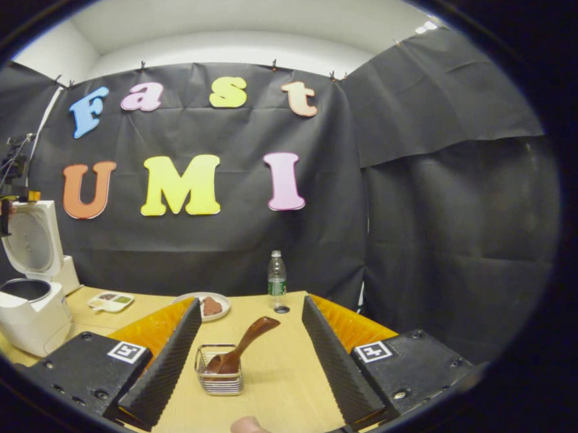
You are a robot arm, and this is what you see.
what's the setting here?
It's a light wooden table in a space screened off with black sheets.
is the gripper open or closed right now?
The gripper is open, with a wide gap between its two jaws.
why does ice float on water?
Ice is less dense than liquid water because water expands as it freezes.
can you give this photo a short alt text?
Gripper view of a tabletop with colorful letters behind
What's farther from the viewpoint: the spot at (410, 295) or the compartment tray at (110, 301)?
the spot at (410, 295)
